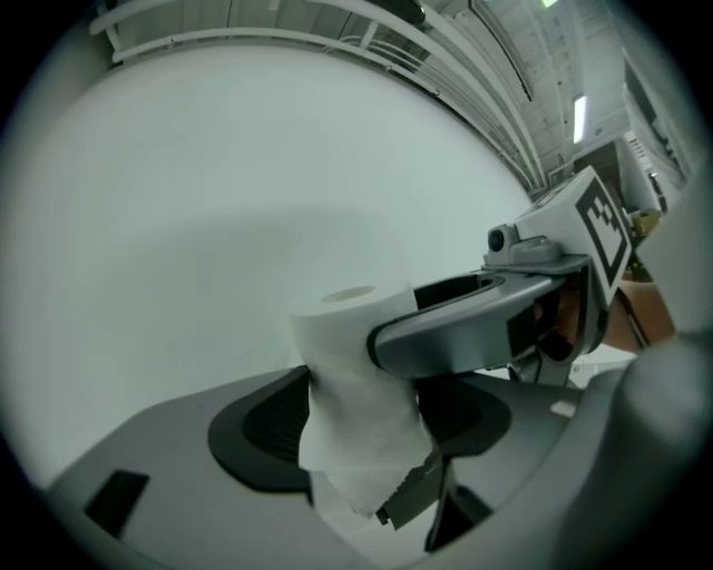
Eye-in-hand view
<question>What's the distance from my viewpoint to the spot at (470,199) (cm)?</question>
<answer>Close to 45.5 centimetres.</answer>
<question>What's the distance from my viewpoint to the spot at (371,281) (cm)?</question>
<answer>Close to 22.1 centimetres.</answer>
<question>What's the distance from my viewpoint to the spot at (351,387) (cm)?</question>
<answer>Close to 9.6 centimetres.</answer>
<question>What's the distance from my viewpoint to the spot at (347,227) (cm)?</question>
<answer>Close to 22.4 centimetres.</answer>
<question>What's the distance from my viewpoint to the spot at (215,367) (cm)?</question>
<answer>Close to 12.5 centimetres.</answer>
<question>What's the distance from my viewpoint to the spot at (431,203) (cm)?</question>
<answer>Close to 33.3 centimetres.</answer>
